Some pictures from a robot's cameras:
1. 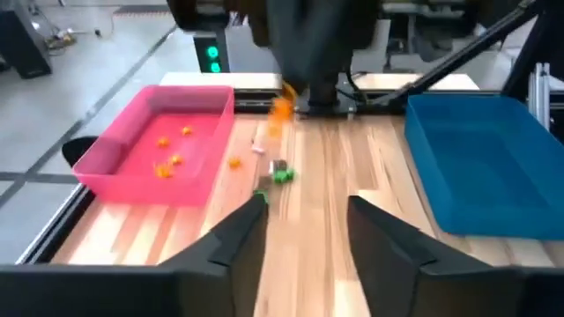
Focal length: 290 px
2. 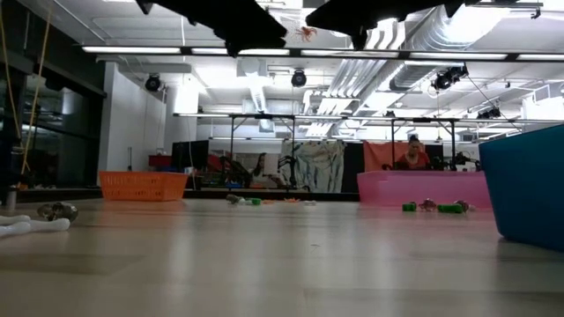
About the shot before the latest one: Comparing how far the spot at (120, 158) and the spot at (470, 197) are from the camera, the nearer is the spot at (470, 197).
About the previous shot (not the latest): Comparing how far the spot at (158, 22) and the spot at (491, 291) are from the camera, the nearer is the spot at (491, 291).
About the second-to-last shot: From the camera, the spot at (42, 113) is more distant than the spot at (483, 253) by 191.2 centimetres.
